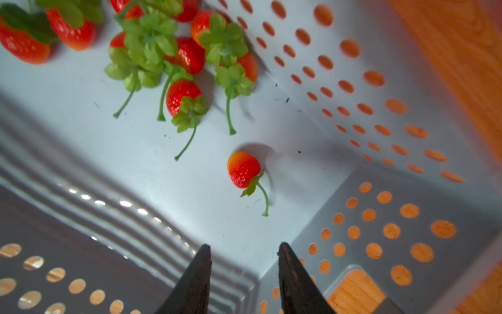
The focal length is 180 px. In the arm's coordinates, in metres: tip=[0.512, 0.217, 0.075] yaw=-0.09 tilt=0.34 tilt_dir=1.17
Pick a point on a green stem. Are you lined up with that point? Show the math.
Green stem: pixel (265, 213)
Going straight down, the gripper lands at: (240, 209)
Gap right in the image ~ 0.021 m
Gap up in the image ~ -0.003 m
Image right, in the arm's axes = (cos(yaw), sin(yaw)) = (cos(-0.09), sin(-0.09)) = (0.996, -0.090)
Image up, in the arm's axes = (-sin(yaw), cos(yaw)) = (0.090, 0.996)
Move = gap right * image right + gap up * image up = 0.021 * (0.996, -0.090) + (-0.003) * (0.090, 0.996) = (0.021, -0.005) m
Goal = tip + move = (0.512, 0.217) + (0.021, -0.005) = (0.533, 0.212) m
Distance to move = sqrt(0.021**2 + (-0.005)**2) = 0.022 m
Lined up (within 0.02 m)? 0.022 >= 0.02, so no
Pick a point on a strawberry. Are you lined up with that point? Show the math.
Strawberry: pixel (246, 172)
Going straight down, the gripper lands at: (240, 209)
Gap right in the image ~ 0.003 m
Gap up in the image ~ 0.032 m
Image right, in the arm's axes = (cos(yaw), sin(yaw)) = (cos(-0.09), sin(-0.09)) = (0.996, -0.090)
Image up, in the arm's axes = (-sin(yaw), cos(yaw)) = (0.090, 0.996)
Move = gap right * image right + gap up * image up = 0.003 * (0.996, -0.090) + 0.032 * (0.090, 0.996) = (0.006, 0.032) m
Goal = tip + move = (0.512, 0.217) + (0.006, 0.032) = (0.518, 0.249) m
Distance to move = sqrt(0.006**2 + 0.032**2) = 0.033 m
Lined up (within 0.02 m)? 0.033 >= 0.02, so no
